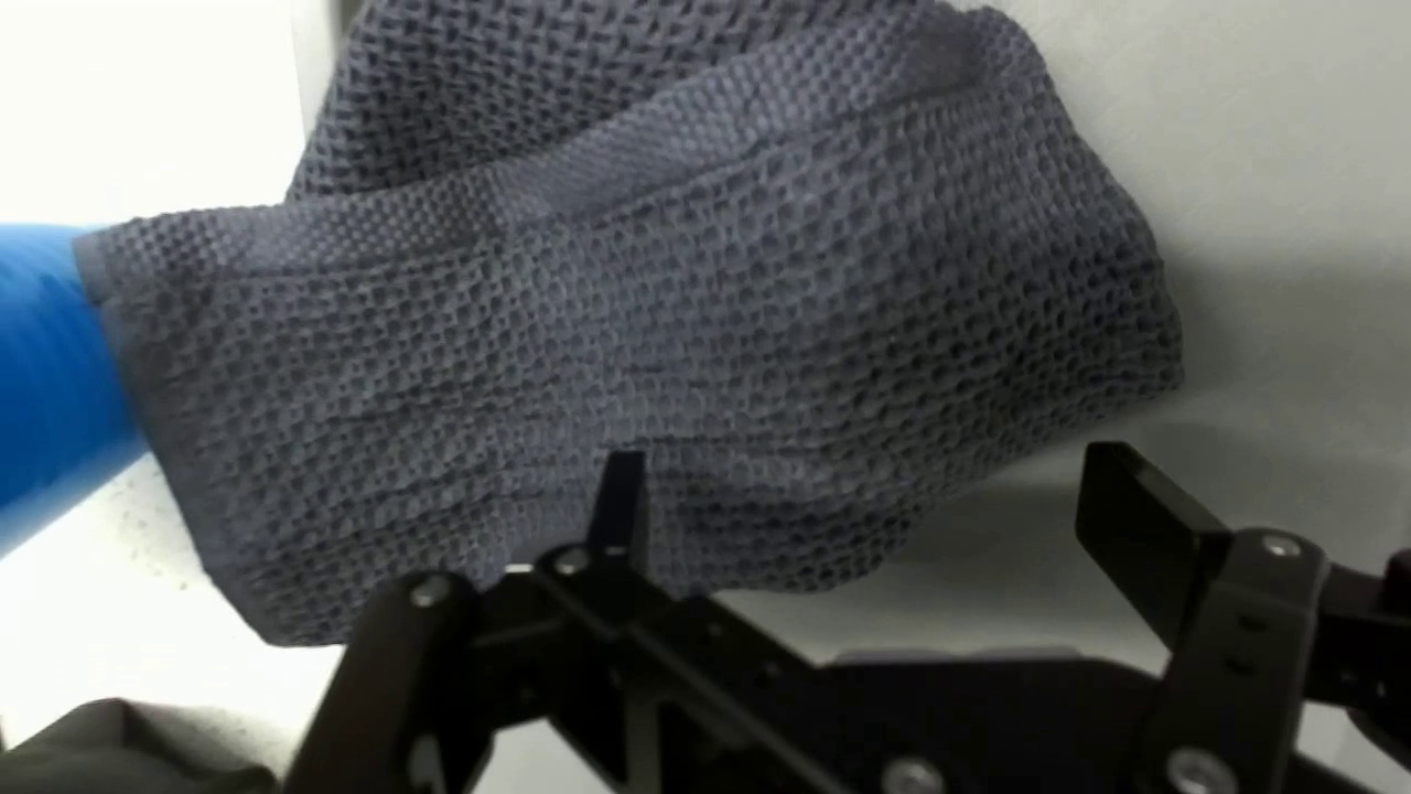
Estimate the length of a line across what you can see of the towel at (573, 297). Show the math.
Real size ~ 22.1 cm
Edges: (113, 349), (1151, 232)
Size in pixels = sqrt((1151 - 113)**2 + (349 - 232)**2) = 1045 px
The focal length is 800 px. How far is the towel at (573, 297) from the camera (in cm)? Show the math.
Depth = focal length * real size / size in pixels = 800 * 22.1 / 1045 = 16.9 cm
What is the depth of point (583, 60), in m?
0.150
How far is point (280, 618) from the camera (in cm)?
19.1
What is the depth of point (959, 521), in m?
0.223
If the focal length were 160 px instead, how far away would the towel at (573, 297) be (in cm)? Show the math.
Depth = focal length * real size / size in pixels = 160 * 22.1 / 1045 = 3.4 cm
